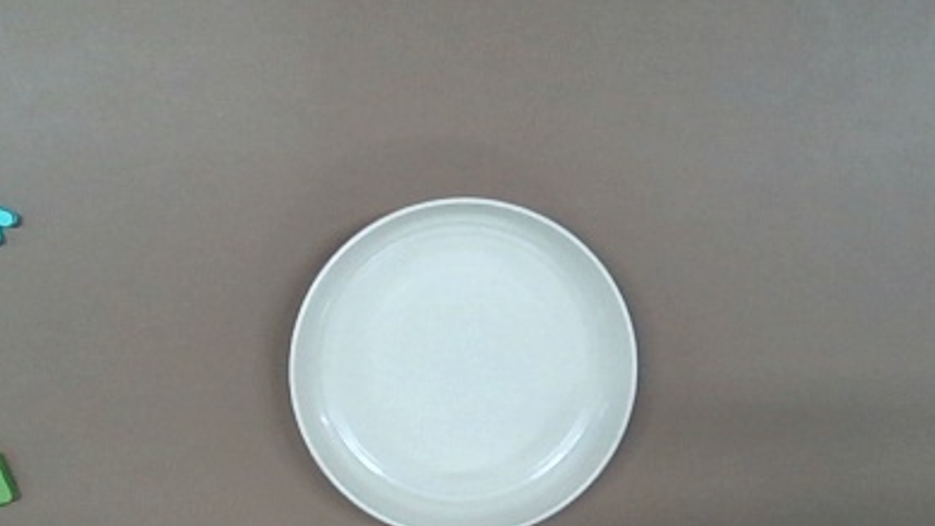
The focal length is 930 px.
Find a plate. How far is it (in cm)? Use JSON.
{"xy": [462, 354], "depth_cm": 54.9}
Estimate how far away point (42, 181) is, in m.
0.534
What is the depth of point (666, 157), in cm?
53.4
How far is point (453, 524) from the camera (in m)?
0.556
